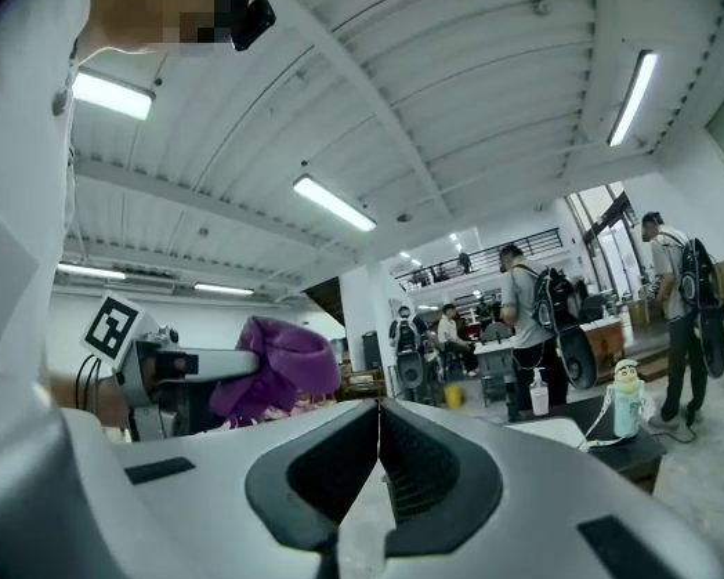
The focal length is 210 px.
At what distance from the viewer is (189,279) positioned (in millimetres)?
3569

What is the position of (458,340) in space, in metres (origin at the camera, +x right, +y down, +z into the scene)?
(1.554, 0.830, 3.125)

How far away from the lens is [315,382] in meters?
0.204

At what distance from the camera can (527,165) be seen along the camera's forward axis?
1.981 meters

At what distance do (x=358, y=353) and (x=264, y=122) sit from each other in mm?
3676

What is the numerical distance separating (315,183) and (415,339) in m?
2.007

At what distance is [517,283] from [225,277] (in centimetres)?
422.6

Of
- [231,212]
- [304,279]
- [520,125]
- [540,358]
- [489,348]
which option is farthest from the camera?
[304,279]

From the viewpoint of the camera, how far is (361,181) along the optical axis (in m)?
2.220

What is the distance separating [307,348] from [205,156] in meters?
2.212

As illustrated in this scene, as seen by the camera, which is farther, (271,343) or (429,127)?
(429,127)

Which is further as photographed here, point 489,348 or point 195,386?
point 489,348

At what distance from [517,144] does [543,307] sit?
1857mm

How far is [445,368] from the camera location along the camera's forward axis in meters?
3.225

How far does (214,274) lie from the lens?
331.8 centimetres

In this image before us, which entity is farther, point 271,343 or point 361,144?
point 361,144

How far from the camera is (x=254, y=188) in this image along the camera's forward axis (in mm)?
2012

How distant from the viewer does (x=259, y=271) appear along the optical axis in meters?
4.054

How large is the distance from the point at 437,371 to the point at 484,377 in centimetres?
72.3

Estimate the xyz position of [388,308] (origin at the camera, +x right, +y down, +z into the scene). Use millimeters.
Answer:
(462, 333, 3556)

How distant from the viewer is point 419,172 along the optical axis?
6.269 ft

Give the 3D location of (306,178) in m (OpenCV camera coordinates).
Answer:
(-0.485, -0.942, 1.661)

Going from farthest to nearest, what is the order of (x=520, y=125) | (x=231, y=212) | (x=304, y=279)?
(x=304, y=279) > (x=231, y=212) > (x=520, y=125)
